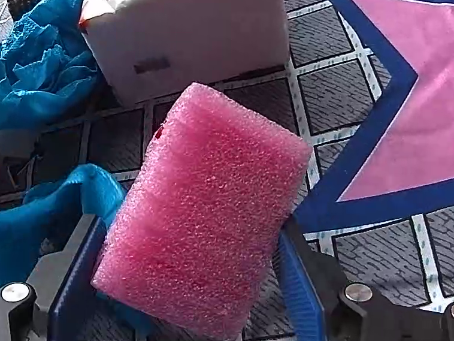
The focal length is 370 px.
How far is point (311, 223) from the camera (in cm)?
13.9
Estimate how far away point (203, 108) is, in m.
0.11
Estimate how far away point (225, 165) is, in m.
0.11
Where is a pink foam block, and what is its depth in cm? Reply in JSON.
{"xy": [191, 238], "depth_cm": 9.8}
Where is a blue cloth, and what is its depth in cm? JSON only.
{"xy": [41, 71], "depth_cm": 16.3}
